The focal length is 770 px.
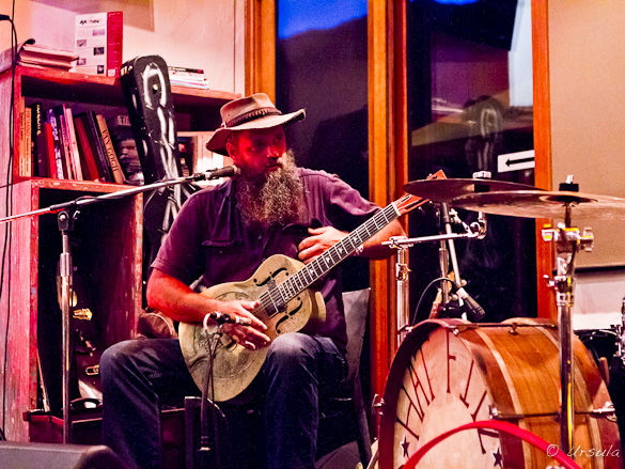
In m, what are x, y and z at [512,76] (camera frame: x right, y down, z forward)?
(0.82, -0.65, 3.16)

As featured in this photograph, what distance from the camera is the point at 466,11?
339cm

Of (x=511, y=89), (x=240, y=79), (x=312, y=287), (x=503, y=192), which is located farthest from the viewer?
(x=240, y=79)

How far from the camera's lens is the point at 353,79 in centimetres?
385

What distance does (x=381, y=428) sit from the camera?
2.46m

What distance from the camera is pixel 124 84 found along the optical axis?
3612 mm

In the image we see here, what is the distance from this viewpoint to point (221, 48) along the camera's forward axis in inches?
175

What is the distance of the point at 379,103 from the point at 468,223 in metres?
0.75

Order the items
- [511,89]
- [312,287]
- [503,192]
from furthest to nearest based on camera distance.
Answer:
[511,89], [312,287], [503,192]

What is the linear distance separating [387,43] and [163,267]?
5.10ft

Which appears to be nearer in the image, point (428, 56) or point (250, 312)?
point (250, 312)

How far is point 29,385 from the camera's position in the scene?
318cm

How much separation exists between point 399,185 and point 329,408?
4.17 feet

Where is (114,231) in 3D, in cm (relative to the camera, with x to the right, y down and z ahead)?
(-92, -1, 360)

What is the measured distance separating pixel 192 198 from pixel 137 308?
66 centimetres

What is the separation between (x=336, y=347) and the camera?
2.69 meters

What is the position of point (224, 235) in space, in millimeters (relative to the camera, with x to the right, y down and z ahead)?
(-338, 4, 2977)

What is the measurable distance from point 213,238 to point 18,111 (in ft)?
3.63

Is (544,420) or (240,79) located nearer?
(544,420)

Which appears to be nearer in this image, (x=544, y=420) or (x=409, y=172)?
(x=544, y=420)

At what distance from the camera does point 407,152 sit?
364 cm

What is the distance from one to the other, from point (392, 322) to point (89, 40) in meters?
2.01

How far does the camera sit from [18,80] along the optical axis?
11.1 ft
